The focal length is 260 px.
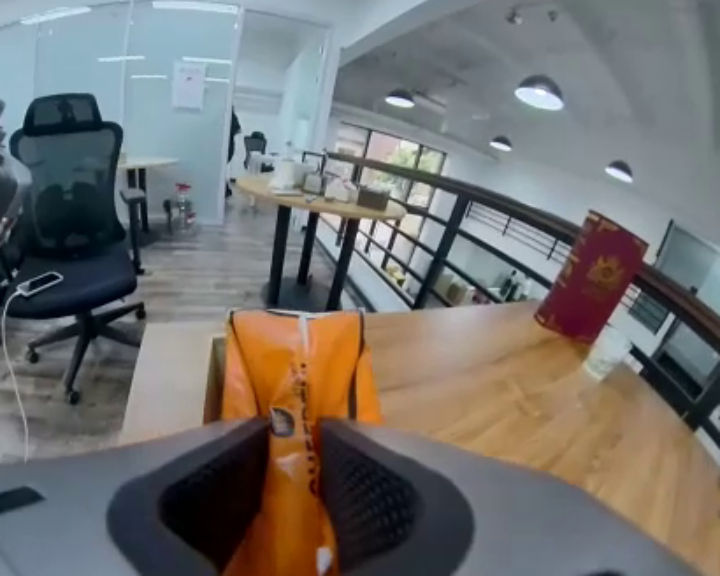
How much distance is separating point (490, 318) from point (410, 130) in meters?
5.88

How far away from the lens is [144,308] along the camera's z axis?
128.1cm

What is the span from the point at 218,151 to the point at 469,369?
9.899ft

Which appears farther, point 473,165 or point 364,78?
point 473,165

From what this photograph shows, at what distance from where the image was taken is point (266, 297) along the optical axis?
177.4 cm

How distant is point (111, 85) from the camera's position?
4.899 ft

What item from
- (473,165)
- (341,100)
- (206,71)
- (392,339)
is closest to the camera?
(392,339)

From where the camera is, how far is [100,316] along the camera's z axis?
906 mm

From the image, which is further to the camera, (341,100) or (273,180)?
(341,100)

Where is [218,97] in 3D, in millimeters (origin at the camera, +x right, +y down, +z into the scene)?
(-1344, -2003, 2110)

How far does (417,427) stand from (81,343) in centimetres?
133.4

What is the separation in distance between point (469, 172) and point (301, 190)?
6.59 meters

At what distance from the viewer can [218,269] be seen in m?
1.92

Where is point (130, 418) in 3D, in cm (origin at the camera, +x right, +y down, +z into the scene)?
(-20.0, 12.3, 16.7)

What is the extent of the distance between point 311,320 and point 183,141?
10.098ft

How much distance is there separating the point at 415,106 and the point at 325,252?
4.02 m

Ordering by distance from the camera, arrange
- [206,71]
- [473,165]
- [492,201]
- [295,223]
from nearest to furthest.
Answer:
1. [492,201]
2. [206,71]
3. [295,223]
4. [473,165]

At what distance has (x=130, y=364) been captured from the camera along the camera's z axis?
931 mm

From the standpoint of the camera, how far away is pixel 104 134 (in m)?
0.72

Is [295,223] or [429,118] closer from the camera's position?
[295,223]

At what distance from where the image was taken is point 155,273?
1.60 meters

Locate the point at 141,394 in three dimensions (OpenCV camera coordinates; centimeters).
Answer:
(-20.7, 10.8, 19.1)

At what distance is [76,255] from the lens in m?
0.71
